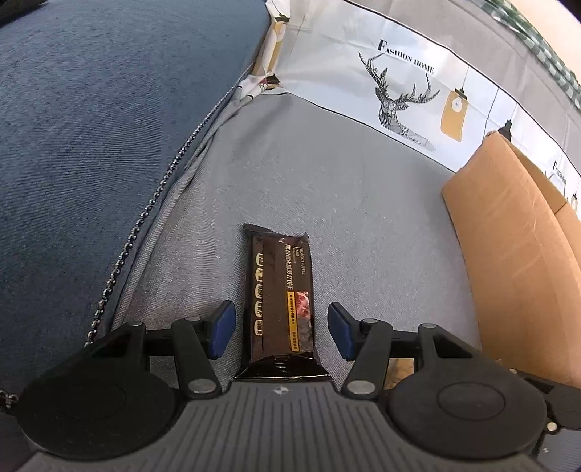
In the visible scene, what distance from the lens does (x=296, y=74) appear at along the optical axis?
429 millimetres

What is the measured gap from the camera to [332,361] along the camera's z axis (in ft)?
0.513

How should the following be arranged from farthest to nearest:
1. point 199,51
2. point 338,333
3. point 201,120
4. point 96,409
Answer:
point 201,120, point 199,51, point 338,333, point 96,409

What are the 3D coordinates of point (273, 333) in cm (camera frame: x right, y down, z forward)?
(-0.5, 4.7, 13.4)

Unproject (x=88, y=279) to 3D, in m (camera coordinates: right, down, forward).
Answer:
(-0.087, 0.016, 0.097)

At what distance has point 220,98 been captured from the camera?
0.247 m

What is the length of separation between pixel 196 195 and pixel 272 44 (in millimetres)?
302

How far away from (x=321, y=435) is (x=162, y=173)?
164 mm

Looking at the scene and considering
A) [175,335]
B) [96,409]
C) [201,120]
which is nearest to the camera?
[96,409]

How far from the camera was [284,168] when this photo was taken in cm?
26.2

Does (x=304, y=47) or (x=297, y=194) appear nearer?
(x=297, y=194)

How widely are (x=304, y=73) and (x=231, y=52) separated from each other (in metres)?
0.249

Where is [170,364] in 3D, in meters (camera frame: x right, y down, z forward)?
(-0.060, 0.065, 0.125)

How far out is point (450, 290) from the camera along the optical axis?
23.6 centimetres

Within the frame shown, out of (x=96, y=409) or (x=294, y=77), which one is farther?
(x=294, y=77)

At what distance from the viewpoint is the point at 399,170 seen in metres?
0.337

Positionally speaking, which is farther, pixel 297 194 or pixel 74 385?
pixel 297 194

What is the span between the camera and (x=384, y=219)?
26.2 cm

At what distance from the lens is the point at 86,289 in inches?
3.81

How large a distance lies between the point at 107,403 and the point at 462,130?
0.672 m

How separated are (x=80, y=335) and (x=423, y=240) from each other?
0.303 m

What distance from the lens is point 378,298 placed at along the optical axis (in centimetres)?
20.1

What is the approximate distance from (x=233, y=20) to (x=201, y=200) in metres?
0.203
